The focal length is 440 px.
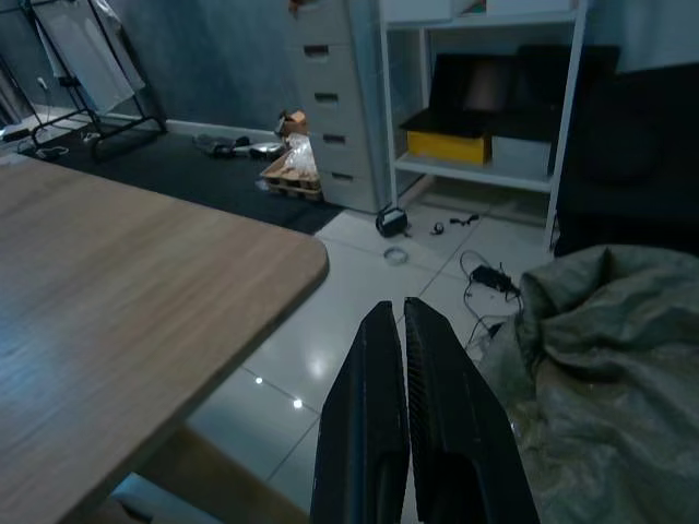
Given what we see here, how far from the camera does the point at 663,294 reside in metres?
0.497

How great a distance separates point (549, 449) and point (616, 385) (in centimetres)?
10.1

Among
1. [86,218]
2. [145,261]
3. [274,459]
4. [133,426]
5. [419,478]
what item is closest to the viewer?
[419,478]

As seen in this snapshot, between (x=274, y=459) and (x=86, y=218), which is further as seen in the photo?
(x=274, y=459)

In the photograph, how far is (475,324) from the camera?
1.136 m

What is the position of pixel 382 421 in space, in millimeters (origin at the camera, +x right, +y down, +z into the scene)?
(5, 25, 68)

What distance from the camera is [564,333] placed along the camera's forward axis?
540 millimetres

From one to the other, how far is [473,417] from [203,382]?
7.20 inches

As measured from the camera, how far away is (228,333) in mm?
248

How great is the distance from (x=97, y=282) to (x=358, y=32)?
3.908ft

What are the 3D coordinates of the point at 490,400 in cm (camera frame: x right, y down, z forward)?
(2.4, 2.5, 7.6)

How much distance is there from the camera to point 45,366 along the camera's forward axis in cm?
25.1

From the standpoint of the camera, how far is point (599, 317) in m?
0.514

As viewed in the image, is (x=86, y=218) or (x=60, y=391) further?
(x=86, y=218)

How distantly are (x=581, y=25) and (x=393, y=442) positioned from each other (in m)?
1.159

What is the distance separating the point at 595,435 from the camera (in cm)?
47.0

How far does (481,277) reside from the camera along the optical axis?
4.155ft

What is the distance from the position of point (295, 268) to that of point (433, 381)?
21.5 cm

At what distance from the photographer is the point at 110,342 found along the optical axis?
0.259 meters

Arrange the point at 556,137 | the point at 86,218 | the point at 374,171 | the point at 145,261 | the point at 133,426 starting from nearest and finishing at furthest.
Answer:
the point at 133,426 → the point at 145,261 → the point at 86,218 → the point at 556,137 → the point at 374,171

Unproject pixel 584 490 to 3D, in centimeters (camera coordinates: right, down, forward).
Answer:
(23.9, 23.9, 45.1)

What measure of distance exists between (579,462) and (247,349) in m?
0.409

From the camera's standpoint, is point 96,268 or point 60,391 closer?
point 60,391
